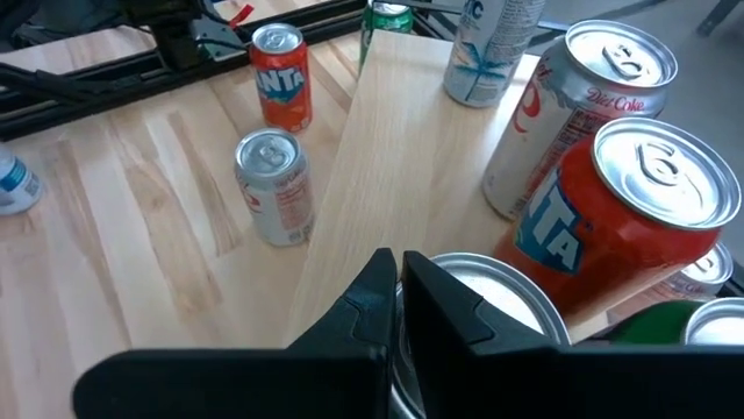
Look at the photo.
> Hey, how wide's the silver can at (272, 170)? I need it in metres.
Around 0.058 m, I'd say.
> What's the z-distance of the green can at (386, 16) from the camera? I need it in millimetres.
Approximately 453 mm.
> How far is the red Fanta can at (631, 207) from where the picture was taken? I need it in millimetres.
Depth: 134 mm.
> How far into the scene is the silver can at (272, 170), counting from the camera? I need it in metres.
The depth is 0.315 m.
